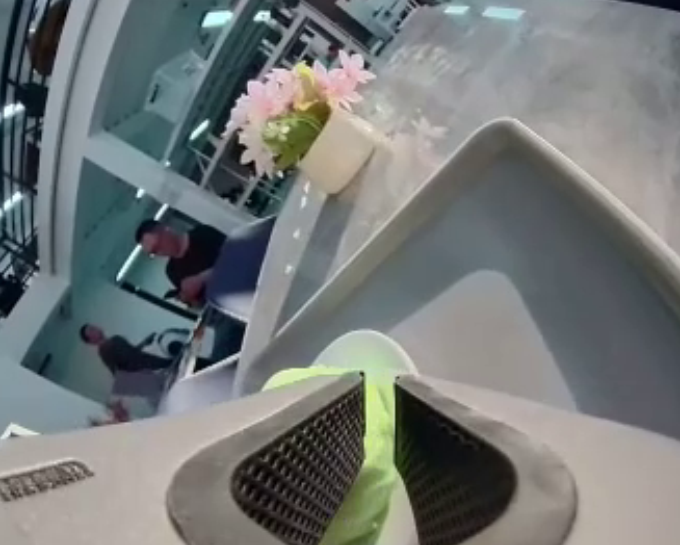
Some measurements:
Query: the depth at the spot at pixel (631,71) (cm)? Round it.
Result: 11 cm from the camera.
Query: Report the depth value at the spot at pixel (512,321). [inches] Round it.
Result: Looks like 5 in.
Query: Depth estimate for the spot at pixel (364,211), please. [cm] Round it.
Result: It's about 35 cm away.
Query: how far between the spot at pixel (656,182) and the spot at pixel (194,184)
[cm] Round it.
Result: approx 340 cm
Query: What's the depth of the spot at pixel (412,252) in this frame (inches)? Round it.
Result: It's 8 in away.
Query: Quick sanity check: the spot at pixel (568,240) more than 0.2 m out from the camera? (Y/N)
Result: N
